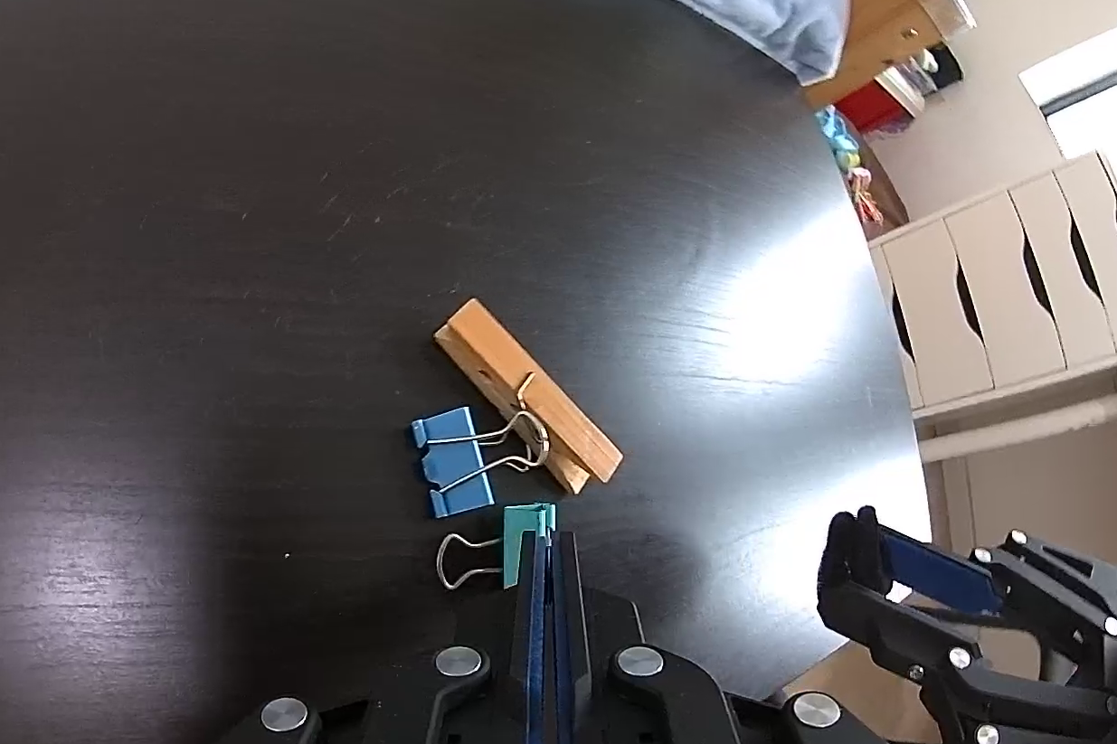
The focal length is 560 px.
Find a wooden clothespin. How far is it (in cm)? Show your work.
Position in the image: (530, 396)
Edge pixels: (449, 317), (604, 482)
Apparent size = √((604 - 449)² + (482 - 317)²) = 226 px
Actual size ≈ 6.1 cm
Distance = focal length × actual size / apparent size = 560 × 6.1 / 226 = 15.1 cm
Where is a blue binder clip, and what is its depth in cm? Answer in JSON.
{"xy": [451, 462], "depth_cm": 13.8}
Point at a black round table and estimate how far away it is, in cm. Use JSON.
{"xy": [180, 210], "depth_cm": 11.6}
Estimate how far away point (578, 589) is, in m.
0.097
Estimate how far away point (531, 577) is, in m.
0.102
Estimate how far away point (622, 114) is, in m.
0.217
